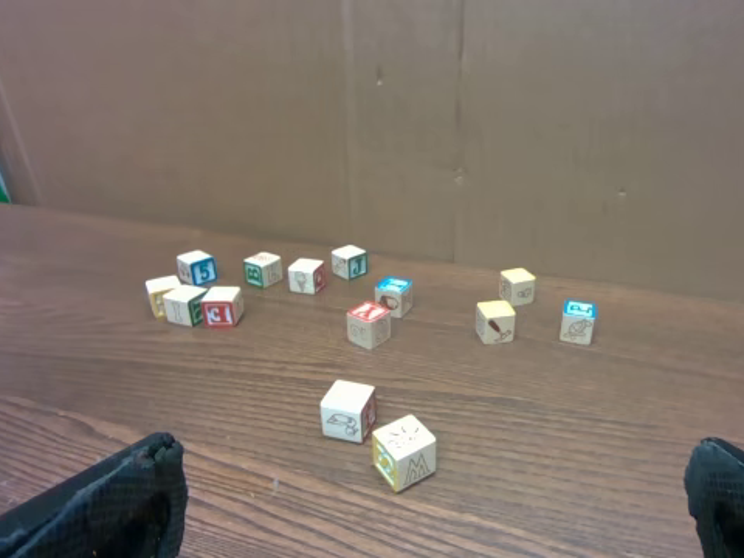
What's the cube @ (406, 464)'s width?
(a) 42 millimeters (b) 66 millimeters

a

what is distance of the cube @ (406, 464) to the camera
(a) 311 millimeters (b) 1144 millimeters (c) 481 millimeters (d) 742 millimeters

a

